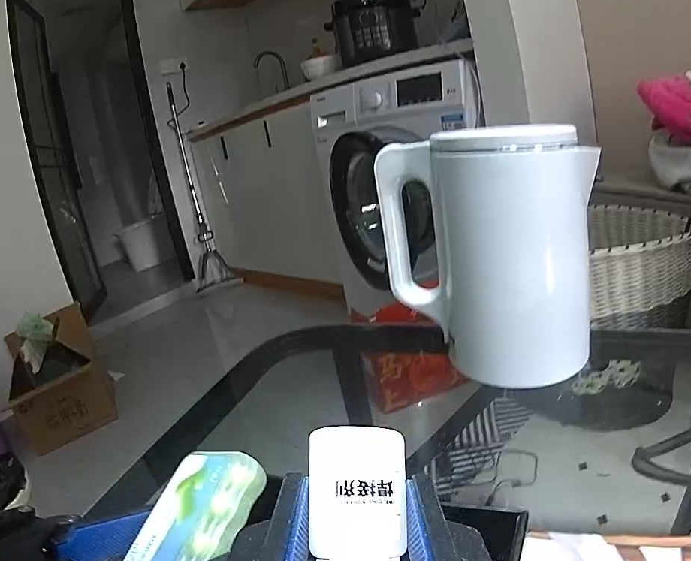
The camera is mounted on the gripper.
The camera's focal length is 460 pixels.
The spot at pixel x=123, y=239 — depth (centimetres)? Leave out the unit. 336.3
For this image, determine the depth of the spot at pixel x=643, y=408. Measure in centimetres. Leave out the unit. 31.1
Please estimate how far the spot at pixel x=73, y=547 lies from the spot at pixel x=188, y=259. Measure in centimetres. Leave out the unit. 245.4
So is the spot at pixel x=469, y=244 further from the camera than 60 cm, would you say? No
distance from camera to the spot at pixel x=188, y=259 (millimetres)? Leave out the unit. 2462
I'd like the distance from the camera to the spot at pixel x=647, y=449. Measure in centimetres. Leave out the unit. 26.6
